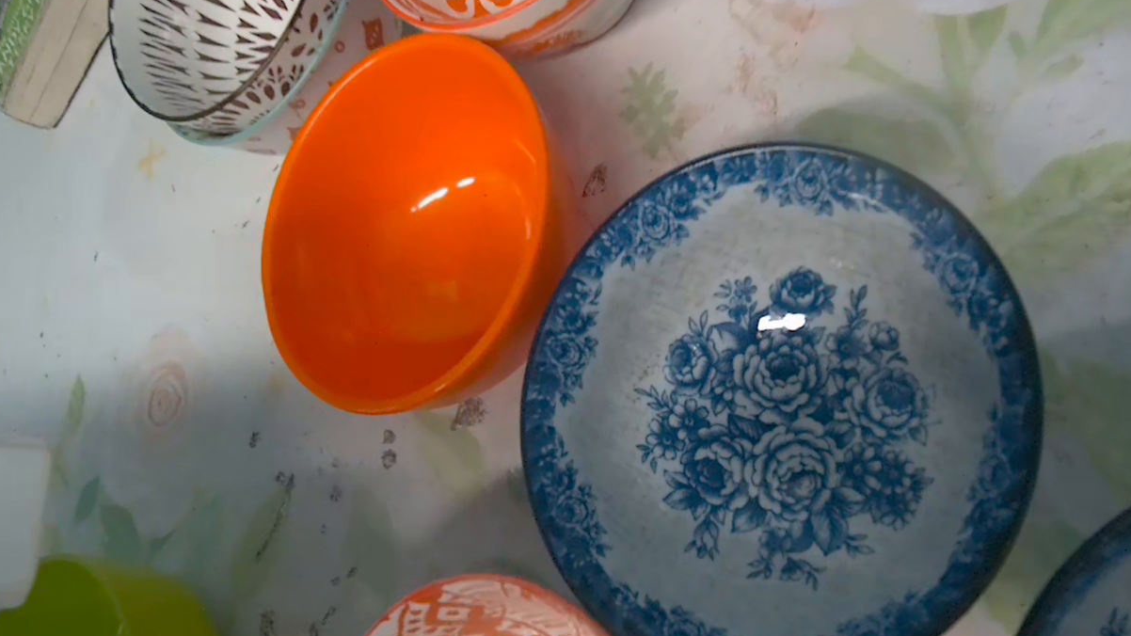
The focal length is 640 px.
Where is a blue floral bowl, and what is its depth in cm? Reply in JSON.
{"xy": [785, 407], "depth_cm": 18.4}
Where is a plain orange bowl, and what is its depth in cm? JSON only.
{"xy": [415, 231], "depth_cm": 23.6}
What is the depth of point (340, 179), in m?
0.22
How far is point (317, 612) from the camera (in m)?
0.26
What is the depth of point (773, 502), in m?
0.18
